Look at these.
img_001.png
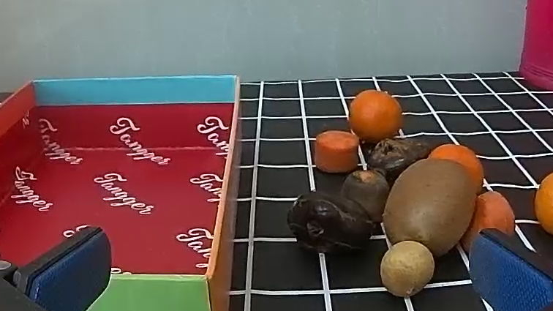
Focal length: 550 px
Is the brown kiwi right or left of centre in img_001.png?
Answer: right
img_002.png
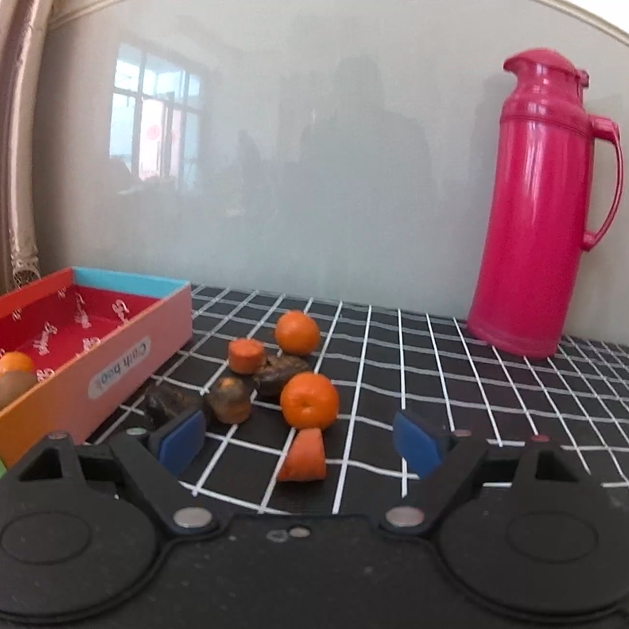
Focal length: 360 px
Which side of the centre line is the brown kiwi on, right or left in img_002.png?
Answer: left
